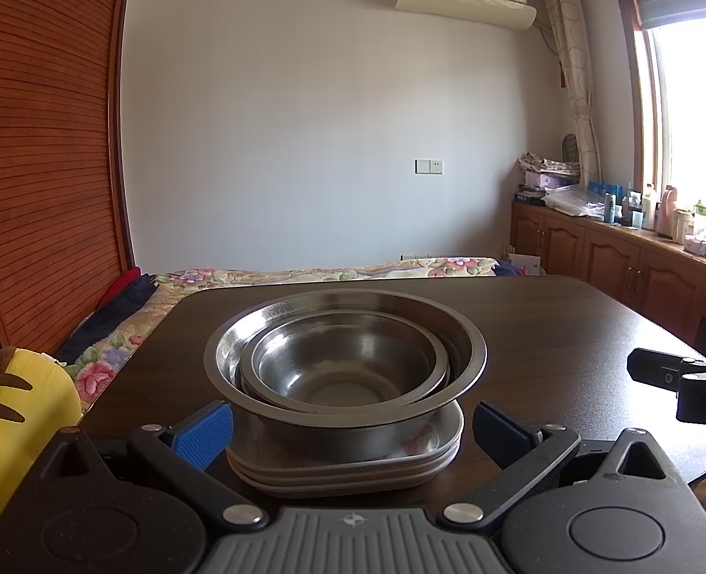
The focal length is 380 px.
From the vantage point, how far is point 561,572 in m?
0.04

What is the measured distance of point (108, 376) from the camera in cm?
70.9

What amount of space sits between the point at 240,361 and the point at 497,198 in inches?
96.12

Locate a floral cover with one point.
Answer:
(331, 273)

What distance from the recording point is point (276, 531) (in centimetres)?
5.3

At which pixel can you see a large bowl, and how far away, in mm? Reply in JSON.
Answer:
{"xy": [458, 341], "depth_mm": 244}

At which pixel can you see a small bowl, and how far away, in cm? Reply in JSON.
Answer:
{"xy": [342, 365], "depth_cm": 27.8}

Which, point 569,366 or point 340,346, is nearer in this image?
point 340,346

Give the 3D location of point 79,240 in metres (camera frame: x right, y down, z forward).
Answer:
(-0.855, -0.166, 0.936)

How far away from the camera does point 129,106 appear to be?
1.90 meters

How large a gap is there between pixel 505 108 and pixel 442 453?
100.40 inches

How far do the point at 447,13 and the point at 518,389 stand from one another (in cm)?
249.6

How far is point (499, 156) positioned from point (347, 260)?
1238mm

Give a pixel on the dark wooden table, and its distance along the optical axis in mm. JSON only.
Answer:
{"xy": [552, 331], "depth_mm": 414}

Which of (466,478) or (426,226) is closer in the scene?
(466,478)

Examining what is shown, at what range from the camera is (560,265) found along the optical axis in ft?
6.17

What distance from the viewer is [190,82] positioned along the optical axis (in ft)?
6.31

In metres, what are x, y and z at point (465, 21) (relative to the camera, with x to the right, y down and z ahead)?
(0.735, -1.795, 1.955)

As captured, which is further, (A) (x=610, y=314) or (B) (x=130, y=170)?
(B) (x=130, y=170)

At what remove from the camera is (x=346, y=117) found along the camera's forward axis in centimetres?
211.6

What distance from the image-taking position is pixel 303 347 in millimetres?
279
